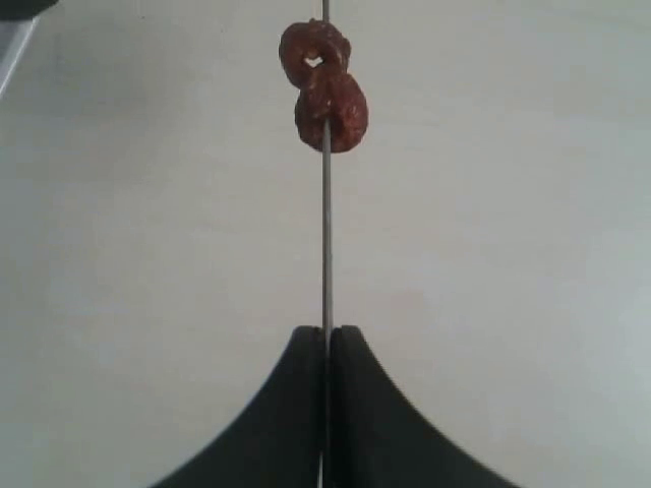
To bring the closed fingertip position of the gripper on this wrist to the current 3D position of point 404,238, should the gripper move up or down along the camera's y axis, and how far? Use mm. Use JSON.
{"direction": "up", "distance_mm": 26}

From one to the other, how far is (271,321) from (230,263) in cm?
3.6

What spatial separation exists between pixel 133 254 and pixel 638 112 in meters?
0.274

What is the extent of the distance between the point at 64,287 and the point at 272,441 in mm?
217

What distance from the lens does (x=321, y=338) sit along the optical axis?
0.109 metres

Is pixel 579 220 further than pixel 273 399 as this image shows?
Yes

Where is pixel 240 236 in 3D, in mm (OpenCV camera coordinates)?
(-43, 6, 257)

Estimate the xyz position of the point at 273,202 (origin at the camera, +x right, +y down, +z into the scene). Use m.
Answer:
(-0.026, -0.011, 0.258)

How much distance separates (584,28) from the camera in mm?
272

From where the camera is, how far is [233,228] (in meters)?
0.257

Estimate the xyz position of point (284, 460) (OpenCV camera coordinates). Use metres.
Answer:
(-0.005, 0.031, 0.066)

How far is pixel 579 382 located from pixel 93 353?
0.807ft

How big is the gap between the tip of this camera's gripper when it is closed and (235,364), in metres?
0.145

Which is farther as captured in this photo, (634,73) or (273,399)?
(634,73)

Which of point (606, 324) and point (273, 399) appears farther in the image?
point (606, 324)

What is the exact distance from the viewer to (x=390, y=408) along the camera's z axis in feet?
0.267

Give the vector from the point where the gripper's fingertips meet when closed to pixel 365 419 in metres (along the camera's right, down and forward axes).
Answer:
(0.005, -0.004, -0.042)

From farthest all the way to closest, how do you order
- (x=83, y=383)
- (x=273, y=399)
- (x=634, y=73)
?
(x=634, y=73), (x=83, y=383), (x=273, y=399)

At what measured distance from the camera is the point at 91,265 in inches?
9.94

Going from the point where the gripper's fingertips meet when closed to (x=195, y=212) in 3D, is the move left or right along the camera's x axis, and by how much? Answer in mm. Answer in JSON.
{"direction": "left", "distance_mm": 67}

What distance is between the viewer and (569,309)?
262 millimetres

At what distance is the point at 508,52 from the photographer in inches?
10.59

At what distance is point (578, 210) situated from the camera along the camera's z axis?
265 mm

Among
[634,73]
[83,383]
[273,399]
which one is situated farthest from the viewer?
[634,73]

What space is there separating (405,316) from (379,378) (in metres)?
0.171

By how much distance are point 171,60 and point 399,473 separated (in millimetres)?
245

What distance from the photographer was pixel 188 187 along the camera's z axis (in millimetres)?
257
